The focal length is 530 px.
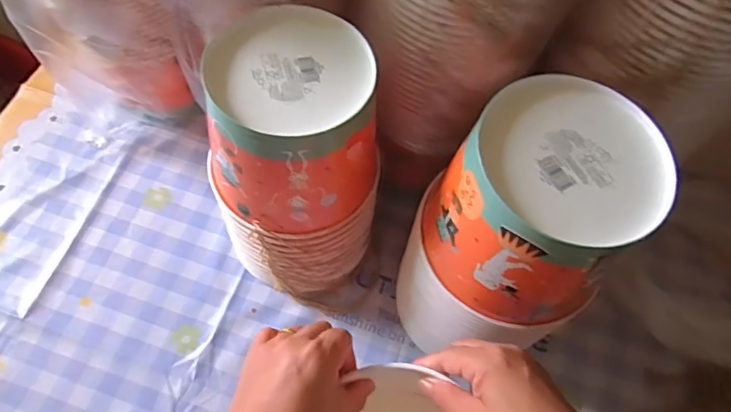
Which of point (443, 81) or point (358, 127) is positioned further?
point (443, 81)

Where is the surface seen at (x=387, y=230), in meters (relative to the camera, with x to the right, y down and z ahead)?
(0.027, 0.029, 0.638)

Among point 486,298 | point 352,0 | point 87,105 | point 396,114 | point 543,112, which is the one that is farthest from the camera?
point 87,105

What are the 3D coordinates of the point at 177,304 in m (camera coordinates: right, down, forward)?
(-0.217, 0.113, 0.613)

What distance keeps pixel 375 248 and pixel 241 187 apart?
9.46 inches

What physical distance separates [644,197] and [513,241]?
0.088m

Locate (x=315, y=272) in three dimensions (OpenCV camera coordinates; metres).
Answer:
(-0.054, 0.071, 0.572)

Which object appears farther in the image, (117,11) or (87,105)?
(87,105)

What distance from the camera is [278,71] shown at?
41.6 centimetres

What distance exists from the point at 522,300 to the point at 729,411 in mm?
321

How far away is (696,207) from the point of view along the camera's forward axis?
30.35 inches

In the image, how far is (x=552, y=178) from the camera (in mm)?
348

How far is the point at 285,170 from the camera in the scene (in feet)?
1.332

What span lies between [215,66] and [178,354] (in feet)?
1.099

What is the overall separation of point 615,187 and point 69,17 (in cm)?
54.3

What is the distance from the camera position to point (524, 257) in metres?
0.345

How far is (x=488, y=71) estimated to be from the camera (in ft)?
1.389

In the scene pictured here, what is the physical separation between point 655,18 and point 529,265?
192 millimetres

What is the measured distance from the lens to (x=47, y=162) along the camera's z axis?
0.697 meters

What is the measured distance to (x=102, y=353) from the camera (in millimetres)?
584

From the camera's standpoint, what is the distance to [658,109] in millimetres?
407

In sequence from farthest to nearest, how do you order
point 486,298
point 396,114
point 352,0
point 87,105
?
point 87,105 → point 396,114 → point 352,0 → point 486,298

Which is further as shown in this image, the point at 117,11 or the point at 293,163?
the point at 117,11
